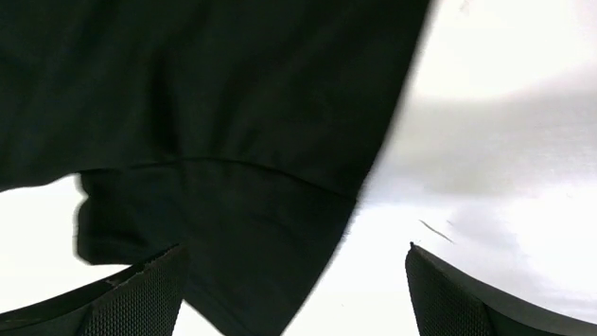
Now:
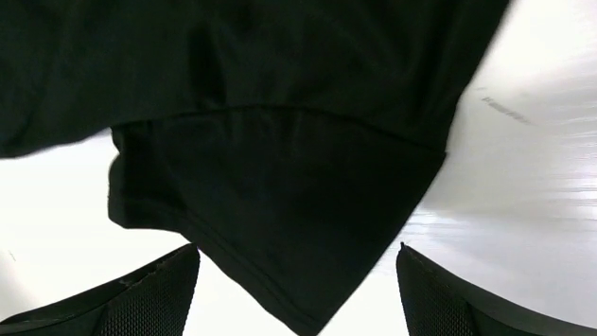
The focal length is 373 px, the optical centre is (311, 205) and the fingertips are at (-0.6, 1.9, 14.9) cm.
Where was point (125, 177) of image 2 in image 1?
[91, 219]
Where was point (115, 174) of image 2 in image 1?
[83, 216]
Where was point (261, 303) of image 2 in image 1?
[217, 326]
